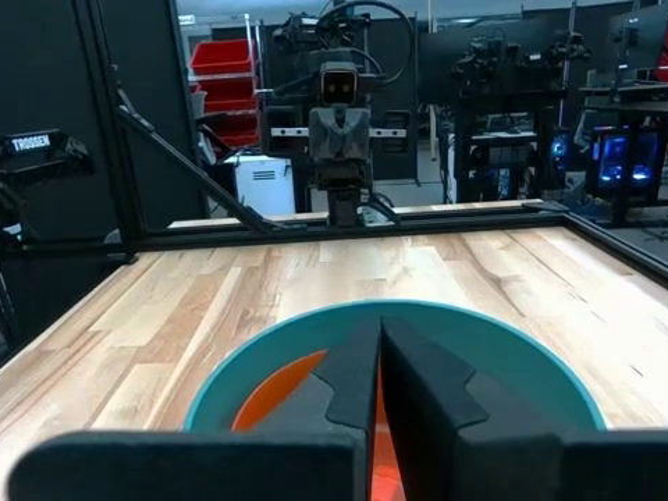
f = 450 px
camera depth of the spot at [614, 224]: 3.42m
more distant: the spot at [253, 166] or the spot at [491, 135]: the spot at [491, 135]
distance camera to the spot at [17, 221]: 0.73m
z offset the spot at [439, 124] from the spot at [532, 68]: 0.65m
